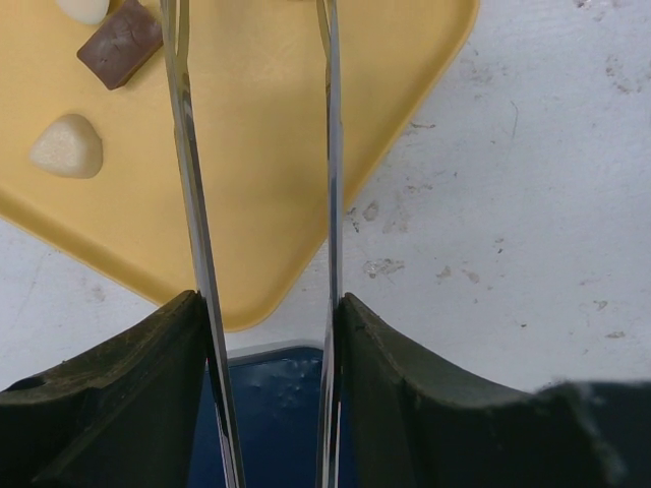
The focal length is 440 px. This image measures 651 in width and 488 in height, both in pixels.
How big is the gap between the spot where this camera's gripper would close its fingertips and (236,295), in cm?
10.0

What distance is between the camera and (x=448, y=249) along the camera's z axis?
24.8 cm

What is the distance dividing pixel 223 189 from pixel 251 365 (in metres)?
0.105

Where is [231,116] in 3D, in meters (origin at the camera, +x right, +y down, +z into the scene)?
(-0.046, -0.063, 0.213)

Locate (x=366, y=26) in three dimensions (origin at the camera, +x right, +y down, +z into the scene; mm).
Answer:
(19, -101, 207)

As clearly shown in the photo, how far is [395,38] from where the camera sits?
0.689ft

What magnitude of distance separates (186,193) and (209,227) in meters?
0.021

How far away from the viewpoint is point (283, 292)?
237mm

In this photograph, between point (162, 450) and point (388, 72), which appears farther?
point (388, 72)

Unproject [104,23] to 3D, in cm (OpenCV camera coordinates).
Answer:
(-9.5, -9.5, 18.1)

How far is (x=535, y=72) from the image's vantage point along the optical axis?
0.224 metres

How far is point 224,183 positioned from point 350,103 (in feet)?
0.244

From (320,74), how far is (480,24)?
0.257 feet

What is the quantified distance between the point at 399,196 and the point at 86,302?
0.183 meters

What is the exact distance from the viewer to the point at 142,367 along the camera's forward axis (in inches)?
3.22

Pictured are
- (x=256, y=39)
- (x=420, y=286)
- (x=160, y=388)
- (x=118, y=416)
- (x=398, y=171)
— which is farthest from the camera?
(x=420, y=286)

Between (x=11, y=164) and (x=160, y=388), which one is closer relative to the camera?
(x=160, y=388)

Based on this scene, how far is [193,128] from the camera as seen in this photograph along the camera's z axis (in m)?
0.213

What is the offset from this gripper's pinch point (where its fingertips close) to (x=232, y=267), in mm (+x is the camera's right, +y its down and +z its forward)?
(-32, -6, 89)

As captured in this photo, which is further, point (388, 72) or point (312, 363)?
point (312, 363)

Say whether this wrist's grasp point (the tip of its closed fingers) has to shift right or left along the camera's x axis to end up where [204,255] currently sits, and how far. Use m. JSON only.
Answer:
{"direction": "left", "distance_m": 0.045}

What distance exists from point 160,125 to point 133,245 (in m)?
0.066

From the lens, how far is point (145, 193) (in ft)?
0.725

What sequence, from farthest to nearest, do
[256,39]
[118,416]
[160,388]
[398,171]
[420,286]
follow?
[420,286]
[398,171]
[256,39]
[160,388]
[118,416]

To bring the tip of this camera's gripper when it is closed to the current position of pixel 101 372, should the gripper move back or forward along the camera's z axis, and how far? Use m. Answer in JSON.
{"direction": "back", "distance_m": 0.072}

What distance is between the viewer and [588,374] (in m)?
0.281

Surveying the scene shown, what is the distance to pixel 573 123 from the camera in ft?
0.764
